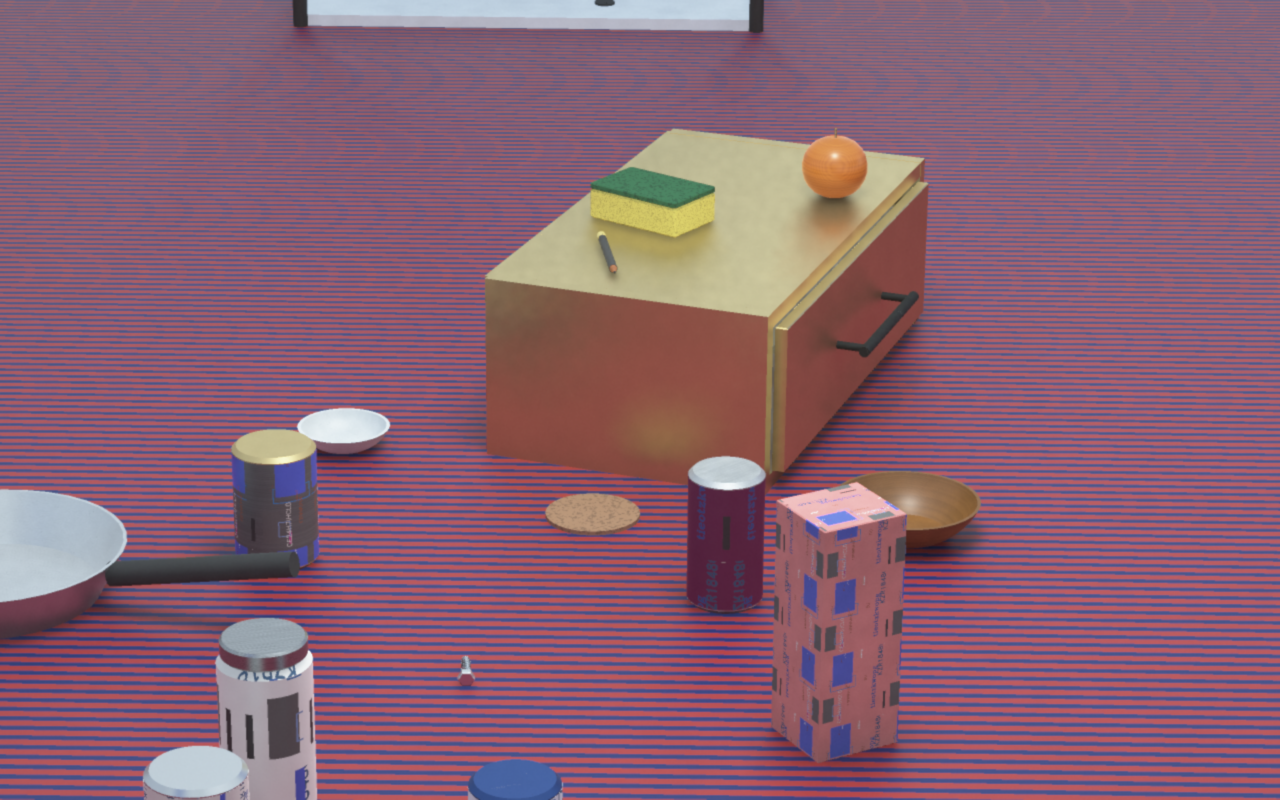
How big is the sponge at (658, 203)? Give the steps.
True size ≈ 12.5 cm
Edge pixels: (591, 187), (714, 216)
Size in the image = sqrt((714 - 591)^2 + (216 - 187)^2) = 126 px
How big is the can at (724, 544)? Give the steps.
True size ≈ 13.4 cm
Edge pixels: (723, 613), (727, 457)
Size in the image = sqrt((727 - 723)^2 + (613 - 457)^2) = 156 px
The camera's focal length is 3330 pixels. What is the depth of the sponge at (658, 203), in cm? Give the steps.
Depth = focal length * true size / size in the image = 3330 * 12.5 / 126 = 330.4 cm
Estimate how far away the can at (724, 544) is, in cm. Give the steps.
Depth = focal length * true size / size in the image = 3330 * 13.4 / 156 = 286.0 cm
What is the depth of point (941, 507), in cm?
304.3
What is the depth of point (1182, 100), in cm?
430.0
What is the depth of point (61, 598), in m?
2.798
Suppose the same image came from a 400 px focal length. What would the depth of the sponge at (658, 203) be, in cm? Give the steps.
Depth = focal length * true size / size in the image = 400 * 12.5 / 126 = 39.7 cm
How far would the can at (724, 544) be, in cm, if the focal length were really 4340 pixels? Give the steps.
Depth = focal length * true size / size in the image = 4340 * 13.4 / 156 = 372.8 cm
